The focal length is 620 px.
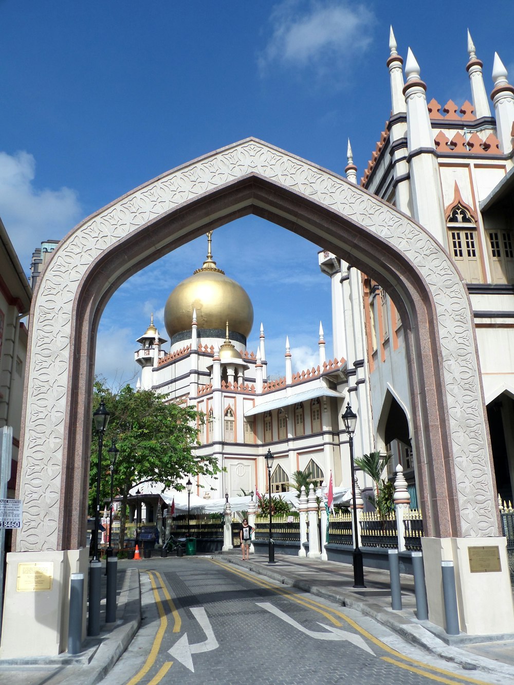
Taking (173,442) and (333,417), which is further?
(333,417)

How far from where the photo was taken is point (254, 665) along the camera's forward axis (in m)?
7.16

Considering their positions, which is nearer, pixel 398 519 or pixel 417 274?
pixel 417 274

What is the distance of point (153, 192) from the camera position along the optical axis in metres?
9.75

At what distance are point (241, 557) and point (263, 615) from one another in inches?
629

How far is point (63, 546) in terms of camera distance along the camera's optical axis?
807cm

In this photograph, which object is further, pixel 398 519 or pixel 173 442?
pixel 173 442

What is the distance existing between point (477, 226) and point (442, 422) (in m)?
12.0

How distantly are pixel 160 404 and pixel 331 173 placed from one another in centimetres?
2422

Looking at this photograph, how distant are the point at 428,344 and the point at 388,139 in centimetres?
1434

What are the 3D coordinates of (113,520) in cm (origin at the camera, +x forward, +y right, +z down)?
(5500, -1269, 1576)

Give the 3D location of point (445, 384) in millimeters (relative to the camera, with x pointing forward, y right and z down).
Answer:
(9117, 2767, 617)

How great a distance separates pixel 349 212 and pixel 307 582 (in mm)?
8792

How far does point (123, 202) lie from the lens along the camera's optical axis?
9617mm

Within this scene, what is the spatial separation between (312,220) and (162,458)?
21.6 metres

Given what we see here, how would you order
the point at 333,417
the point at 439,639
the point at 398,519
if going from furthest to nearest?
the point at 333,417
the point at 398,519
the point at 439,639

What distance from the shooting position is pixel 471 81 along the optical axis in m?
23.0

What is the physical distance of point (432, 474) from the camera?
914 centimetres

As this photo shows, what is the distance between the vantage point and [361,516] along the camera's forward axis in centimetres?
2059

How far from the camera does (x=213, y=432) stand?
155ft

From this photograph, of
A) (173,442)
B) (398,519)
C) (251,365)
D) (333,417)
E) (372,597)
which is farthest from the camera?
(251,365)

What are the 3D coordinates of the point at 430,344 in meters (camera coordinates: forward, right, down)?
(9.52, 2.66, 0.03)

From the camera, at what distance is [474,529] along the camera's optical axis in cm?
855
